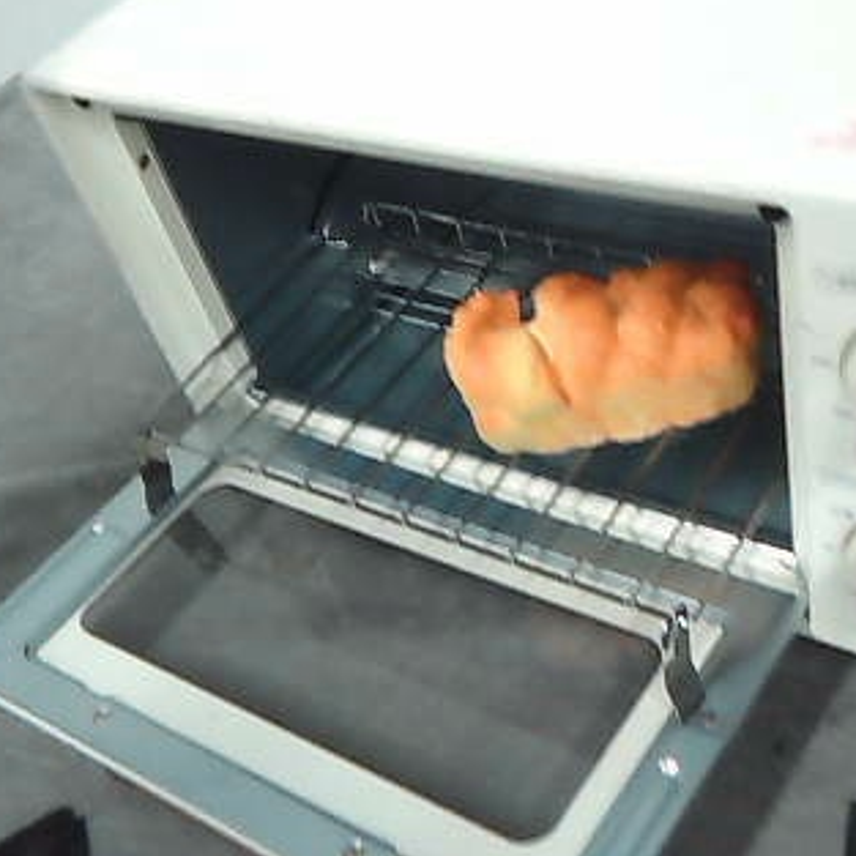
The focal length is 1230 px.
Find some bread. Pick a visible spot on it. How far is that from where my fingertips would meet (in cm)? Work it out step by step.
Where the fingertips would meet: pixel (474, 845), depth: about 12.3 cm
Bread: pixel (641, 354), depth: about 39.6 cm
Ahead = object depth - fingertip depth = 39.6 - 12.3 = 27.3 cm
Right of the fingertips: about 5.6 cm
Down from the fingertips: about -9.2 cm
Distance = sqrt(ahead^2 + right^2 + down^2) = sqrt(27.3^2 + 5.6^2 + (-9.2)^2) = 29.3 cm
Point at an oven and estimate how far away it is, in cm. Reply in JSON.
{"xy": [438, 668], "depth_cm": 48.0}
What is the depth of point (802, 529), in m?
0.381
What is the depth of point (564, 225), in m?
0.531
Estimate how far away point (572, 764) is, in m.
0.438
